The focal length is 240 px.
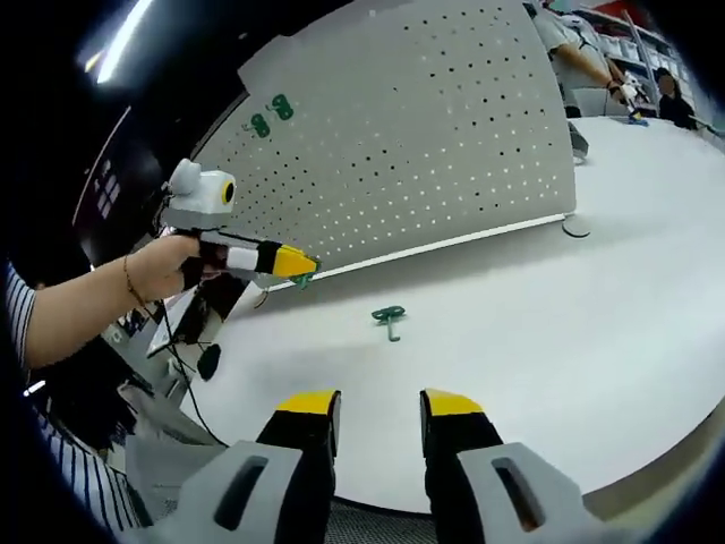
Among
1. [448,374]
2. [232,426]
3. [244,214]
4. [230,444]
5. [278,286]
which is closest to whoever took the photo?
[448,374]

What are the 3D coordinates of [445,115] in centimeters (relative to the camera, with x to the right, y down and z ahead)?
(8.8, -20.8, 24.5)

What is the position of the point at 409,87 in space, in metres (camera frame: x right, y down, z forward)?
(0.041, -0.239, 0.229)

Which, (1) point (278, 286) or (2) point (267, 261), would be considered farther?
(1) point (278, 286)

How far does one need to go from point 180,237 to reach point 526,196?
444mm

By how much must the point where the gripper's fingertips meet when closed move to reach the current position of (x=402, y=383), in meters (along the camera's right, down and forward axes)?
(0.017, 0.059, 0.114)

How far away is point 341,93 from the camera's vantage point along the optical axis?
0.25m

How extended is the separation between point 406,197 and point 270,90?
27.4 cm

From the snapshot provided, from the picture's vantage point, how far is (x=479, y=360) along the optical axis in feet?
0.72

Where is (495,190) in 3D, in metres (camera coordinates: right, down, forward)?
(0.172, -0.126, 0.301)

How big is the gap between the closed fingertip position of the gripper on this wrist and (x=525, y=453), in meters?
0.09

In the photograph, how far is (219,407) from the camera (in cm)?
33.1

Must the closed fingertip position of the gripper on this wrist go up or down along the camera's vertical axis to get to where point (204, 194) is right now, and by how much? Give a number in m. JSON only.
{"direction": "up", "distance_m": 0.139}

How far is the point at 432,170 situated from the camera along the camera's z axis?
1.000ft

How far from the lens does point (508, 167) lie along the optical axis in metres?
0.27

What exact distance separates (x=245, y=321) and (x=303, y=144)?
0.44m

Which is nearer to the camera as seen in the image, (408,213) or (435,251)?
(408,213)

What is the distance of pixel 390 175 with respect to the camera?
0.32m

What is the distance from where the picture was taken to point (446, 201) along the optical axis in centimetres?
33.2

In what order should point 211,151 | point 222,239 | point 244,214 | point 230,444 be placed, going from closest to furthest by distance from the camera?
point 222,239 < point 230,444 < point 211,151 < point 244,214

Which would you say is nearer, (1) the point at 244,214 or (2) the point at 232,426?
(2) the point at 232,426

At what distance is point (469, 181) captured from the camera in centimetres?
30.3

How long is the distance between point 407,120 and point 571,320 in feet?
1.01

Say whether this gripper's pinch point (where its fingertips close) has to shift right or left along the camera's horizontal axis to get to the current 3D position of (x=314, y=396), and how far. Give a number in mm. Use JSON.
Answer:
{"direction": "left", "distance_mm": 38}

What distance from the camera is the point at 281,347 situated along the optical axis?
0.39 metres

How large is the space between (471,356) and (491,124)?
0.936 feet

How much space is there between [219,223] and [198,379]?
466 millimetres
